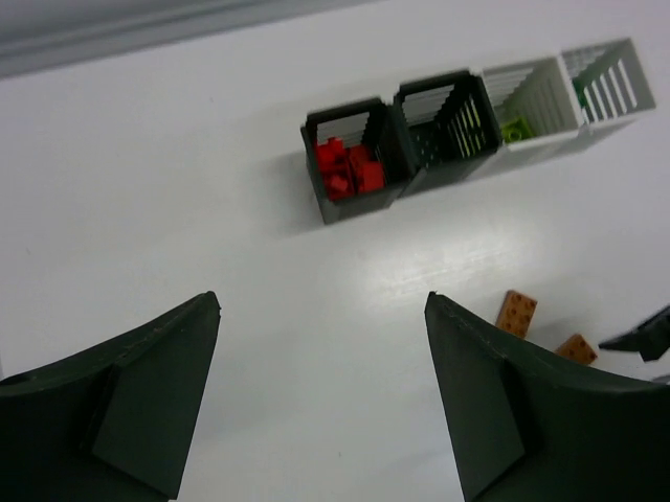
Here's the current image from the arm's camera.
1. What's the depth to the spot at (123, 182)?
Around 0.442 m
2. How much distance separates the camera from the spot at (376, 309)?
Around 0.441 m
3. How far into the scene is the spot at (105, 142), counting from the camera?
Around 0.447 m
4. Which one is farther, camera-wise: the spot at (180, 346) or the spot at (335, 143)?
The spot at (335, 143)
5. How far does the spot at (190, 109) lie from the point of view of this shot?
Around 0.459 m
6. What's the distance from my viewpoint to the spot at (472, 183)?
Around 0.469 m
